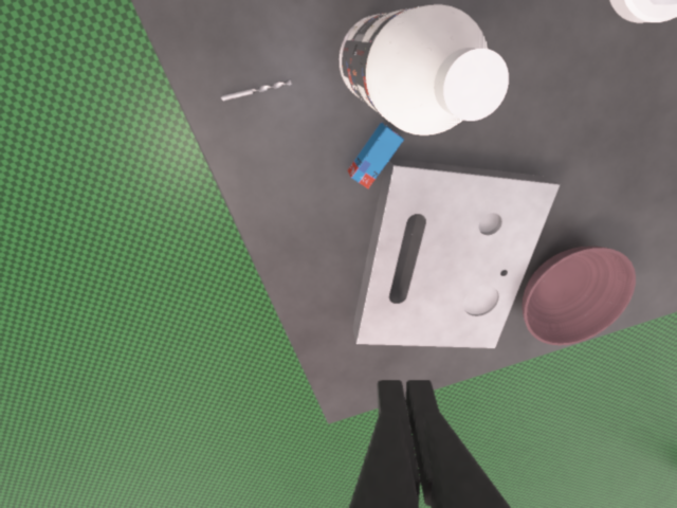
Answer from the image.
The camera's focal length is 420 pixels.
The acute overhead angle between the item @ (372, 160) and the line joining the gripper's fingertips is 54°.
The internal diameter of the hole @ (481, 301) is 4.1 cm.
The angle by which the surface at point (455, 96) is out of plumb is 90°.
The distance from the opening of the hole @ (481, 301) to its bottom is 0.3 cm.
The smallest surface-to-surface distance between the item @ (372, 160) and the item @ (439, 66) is 1.7 cm.
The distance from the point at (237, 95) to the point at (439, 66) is 21.1 cm.
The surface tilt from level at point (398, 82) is 62°.
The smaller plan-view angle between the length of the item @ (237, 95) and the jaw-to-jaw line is 10°.
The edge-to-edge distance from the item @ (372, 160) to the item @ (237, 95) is 8.5 cm.
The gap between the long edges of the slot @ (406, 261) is 2.0 cm.
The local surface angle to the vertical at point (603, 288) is 45°.
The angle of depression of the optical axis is 61°.
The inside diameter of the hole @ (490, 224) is 2.4 cm.
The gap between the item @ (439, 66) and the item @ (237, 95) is 4.4 cm.
